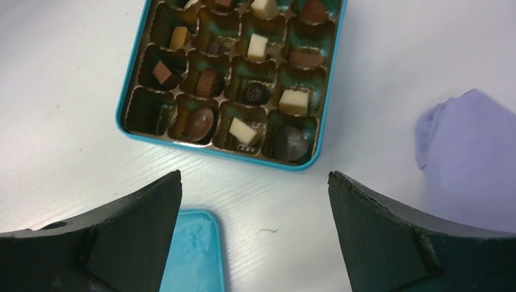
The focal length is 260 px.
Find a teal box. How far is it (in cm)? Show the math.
Location: (187, 78)
Endpoints: (131, 53), (330, 87)
Apparent size = √((330 − 131)² + (87 − 53)²) = 202 px
Actual size ≈ 18.1 cm
Distance from the camera = focal length × actual size / apparent size = 260 × 18.1 / 202 = 23.3 cm
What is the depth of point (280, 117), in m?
0.234
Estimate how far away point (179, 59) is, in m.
0.257
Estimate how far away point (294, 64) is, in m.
0.232
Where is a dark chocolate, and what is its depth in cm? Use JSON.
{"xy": [291, 143], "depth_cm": 24.1}
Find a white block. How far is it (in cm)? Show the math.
Location: (246, 135)
Endpoints: (231, 124), (256, 142)
Apparent size = √((256 − 231)² + (142 − 124)²) = 31 px
Actual size ≈ 2.8 cm
Distance from the camera = focal length × actual size / apparent size = 260 × 2.8 / 31 = 23.5 cm
